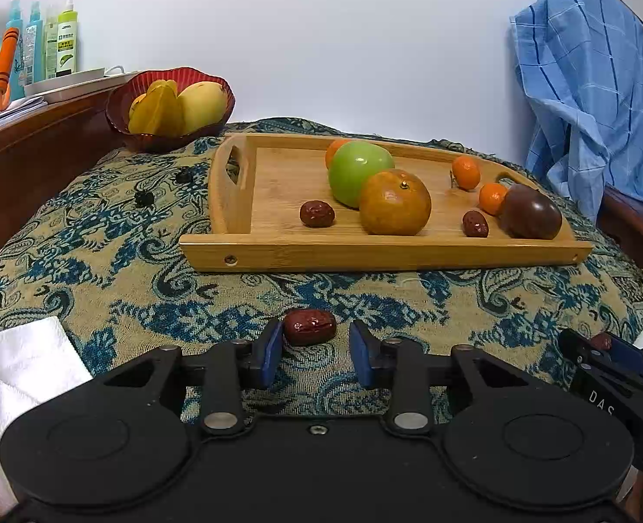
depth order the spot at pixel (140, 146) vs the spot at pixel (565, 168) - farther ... The spot at pixel (565, 168).
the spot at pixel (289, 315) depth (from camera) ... 170 millimeters.
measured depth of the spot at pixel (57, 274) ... 190 millimeters.
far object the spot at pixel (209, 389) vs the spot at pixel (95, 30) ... The spot at pixel (95, 30).
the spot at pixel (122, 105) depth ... 425 millimeters.
